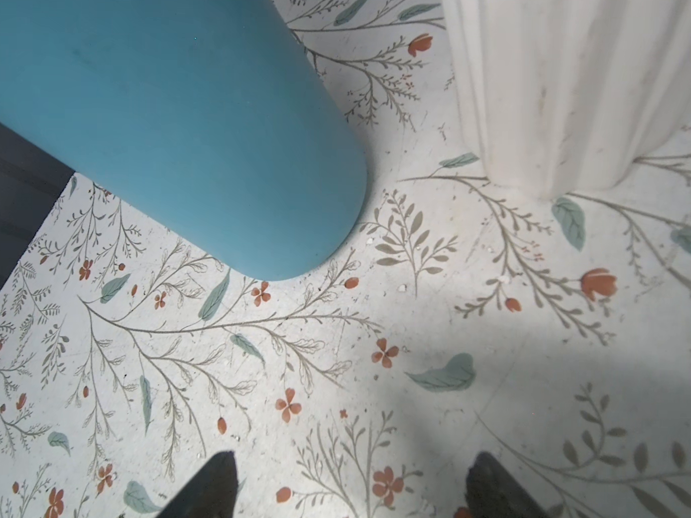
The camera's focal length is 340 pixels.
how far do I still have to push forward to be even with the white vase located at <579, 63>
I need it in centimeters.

approximately 4.3 cm

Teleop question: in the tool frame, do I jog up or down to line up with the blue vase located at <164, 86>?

up

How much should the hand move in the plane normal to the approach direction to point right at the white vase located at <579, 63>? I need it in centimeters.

right: 6.3 cm / up: 9.5 cm

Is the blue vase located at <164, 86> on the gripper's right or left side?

left

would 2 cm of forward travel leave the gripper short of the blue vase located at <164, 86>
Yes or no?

yes

